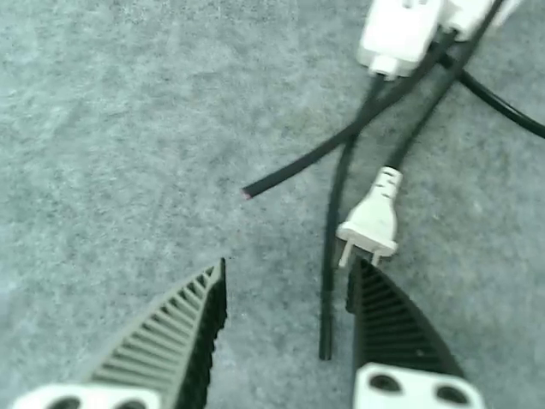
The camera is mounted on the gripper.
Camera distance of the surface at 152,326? About 3.6 inches from the camera.
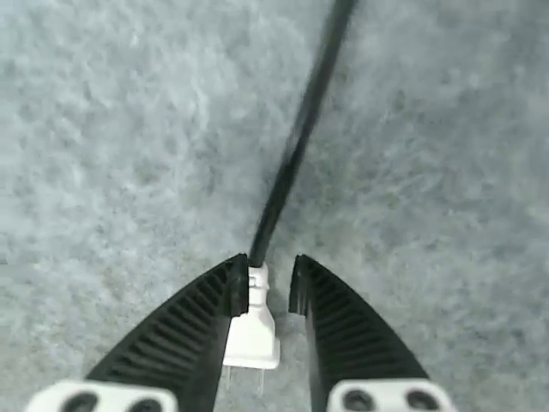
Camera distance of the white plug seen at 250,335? About 5.3 inches from the camera.
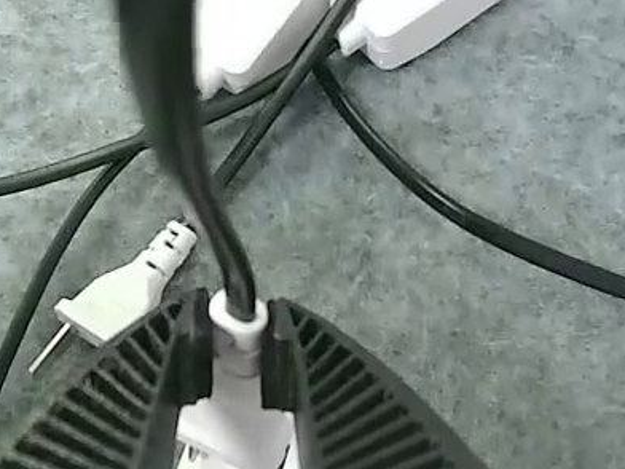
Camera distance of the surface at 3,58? About 10.7 inches from the camera.
